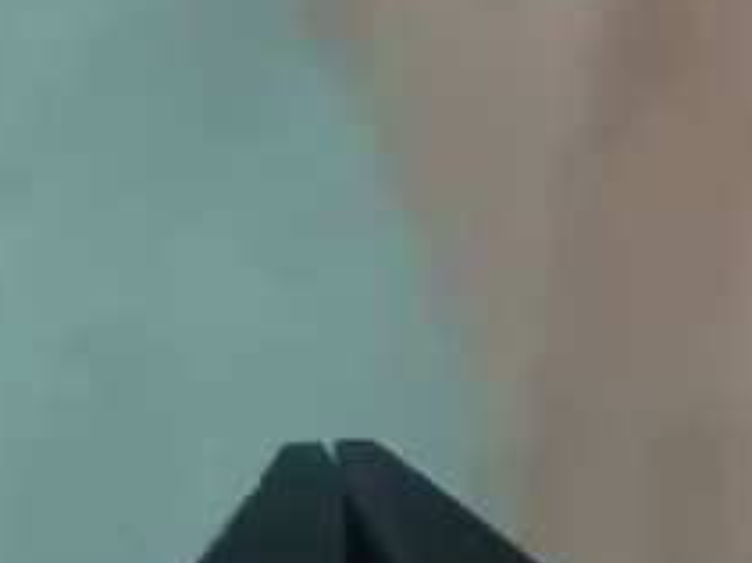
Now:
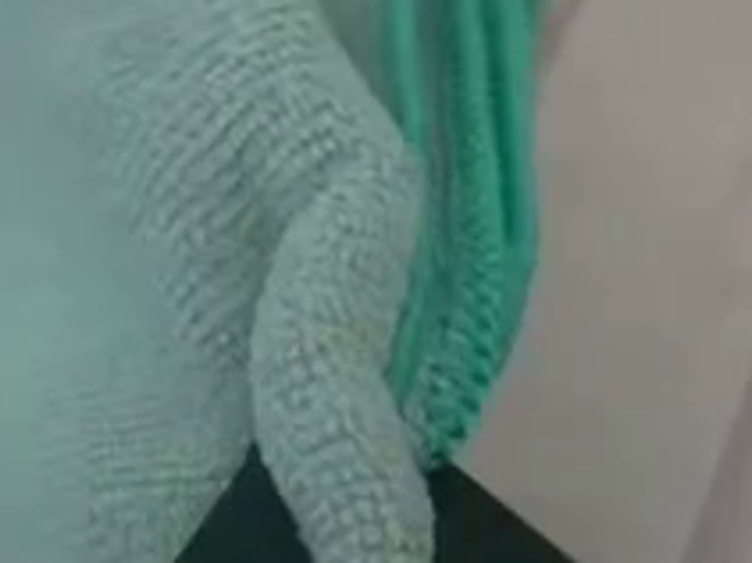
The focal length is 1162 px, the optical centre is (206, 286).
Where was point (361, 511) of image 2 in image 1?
moved
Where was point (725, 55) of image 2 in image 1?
[448, 129]
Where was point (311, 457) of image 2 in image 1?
moved
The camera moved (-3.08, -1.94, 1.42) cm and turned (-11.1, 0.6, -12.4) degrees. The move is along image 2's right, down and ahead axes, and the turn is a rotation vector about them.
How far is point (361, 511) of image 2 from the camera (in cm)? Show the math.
In image 1: it moved, so can't triangulate
Estimated depth ≈ 8.7 cm
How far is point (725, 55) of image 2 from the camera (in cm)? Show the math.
In image 1: (448, 129)
Lens distortion: small
Corrected for the turn = (448, 129) rotated by (11.1, -0.6, 12.4) degrees = (499, -49)
Disparity in x = 499 − 725 = -226 px
Pixels from centre = 499 − 206 = 293 px
Depth = (focal length × move right − pixels from centre × move ahead) ÷ disparity = (1162 × (-3.08) − 293 × 1.42) ÷ (-226) = (-3578.96 − 416.06) ÷ (-226) = -3995.02 ÷ (-226) = 17.7 cm
